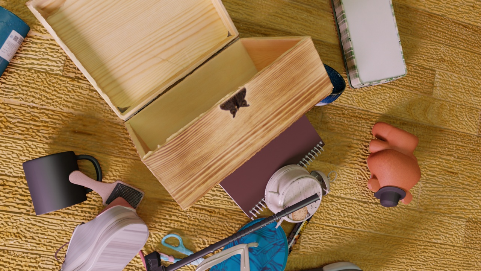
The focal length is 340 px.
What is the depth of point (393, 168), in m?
0.638
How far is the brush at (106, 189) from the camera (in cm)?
58.7
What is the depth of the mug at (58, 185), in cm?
58.4
